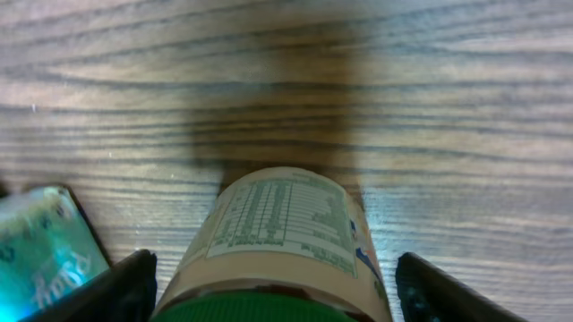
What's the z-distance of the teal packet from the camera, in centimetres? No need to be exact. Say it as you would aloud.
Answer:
twelve centimetres
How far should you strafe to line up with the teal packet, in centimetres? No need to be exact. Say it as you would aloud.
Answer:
nine centimetres to the left
